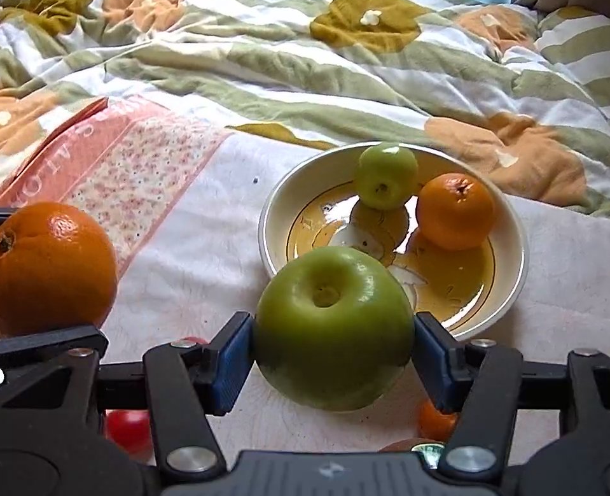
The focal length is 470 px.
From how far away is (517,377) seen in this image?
82mm

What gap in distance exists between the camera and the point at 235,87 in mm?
864

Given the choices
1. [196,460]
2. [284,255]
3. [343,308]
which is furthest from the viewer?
[284,255]

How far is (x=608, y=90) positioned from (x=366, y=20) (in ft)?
1.86

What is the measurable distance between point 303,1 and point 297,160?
774 millimetres

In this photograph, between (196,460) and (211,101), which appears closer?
(196,460)

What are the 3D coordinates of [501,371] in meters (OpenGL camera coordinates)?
(0.038, -0.025, -0.086)

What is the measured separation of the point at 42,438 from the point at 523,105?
88.9cm

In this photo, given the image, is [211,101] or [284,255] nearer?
[284,255]

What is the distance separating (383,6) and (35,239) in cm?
100.4

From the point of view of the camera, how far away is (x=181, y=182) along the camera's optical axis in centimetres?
42.3

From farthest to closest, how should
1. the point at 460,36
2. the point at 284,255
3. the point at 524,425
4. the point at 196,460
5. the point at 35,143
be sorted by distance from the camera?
1. the point at 460,36
2. the point at 35,143
3. the point at 284,255
4. the point at 524,425
5. the point at 196,460

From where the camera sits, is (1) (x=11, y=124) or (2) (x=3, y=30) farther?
(2) (x=3, y=30)

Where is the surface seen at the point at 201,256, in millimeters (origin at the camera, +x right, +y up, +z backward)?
(-81, -7, -367)

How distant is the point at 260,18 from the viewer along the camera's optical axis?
3.278ft

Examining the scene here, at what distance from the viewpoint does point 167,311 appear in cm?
33.5

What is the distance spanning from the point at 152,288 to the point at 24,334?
215 millimetres

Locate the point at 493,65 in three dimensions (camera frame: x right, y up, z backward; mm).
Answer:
(359, 343, -805)

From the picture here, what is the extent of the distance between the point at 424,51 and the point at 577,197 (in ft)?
1.34

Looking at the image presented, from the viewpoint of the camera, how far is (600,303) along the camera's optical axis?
32.9cm

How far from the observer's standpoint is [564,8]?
992 mm

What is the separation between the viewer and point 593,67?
876 mm

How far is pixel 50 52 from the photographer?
0.94 metres
